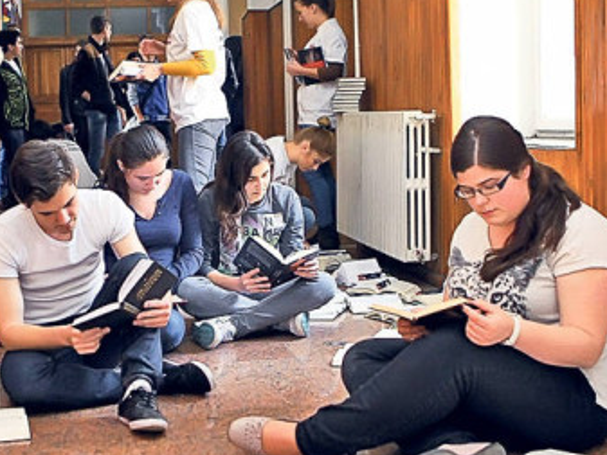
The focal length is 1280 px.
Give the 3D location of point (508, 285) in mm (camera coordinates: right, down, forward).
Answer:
(465, 131, 2930)

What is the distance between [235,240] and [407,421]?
218cm

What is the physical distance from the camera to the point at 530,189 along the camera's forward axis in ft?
9.60

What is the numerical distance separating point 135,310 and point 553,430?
115 cm

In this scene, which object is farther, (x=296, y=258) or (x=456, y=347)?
(x=296, y=258)

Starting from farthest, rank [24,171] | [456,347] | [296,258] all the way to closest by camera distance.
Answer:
[296,258] → [24,171] → [456,347]

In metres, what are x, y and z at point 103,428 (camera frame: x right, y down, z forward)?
(-0.53, 0.54, 3.40)

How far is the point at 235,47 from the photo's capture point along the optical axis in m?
11.7

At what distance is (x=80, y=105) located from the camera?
966cm

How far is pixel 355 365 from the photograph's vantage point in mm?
3246

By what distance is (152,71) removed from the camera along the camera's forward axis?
5994mm

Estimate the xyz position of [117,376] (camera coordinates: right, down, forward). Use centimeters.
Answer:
(-54, 44, 372)

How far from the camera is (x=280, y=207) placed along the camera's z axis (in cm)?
496

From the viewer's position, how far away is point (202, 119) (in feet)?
18.8

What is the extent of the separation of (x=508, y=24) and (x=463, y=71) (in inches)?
10.8

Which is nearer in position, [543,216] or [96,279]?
[543,216]

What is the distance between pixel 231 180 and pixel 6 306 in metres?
1.41

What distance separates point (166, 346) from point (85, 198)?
901 millimetres

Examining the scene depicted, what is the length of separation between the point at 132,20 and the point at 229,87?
248 inches

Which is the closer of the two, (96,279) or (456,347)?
(456,347)

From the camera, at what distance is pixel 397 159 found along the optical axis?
20.0 feet

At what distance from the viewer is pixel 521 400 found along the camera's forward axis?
2.82 m

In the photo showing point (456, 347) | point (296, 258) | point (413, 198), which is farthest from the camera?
point (413, 198)
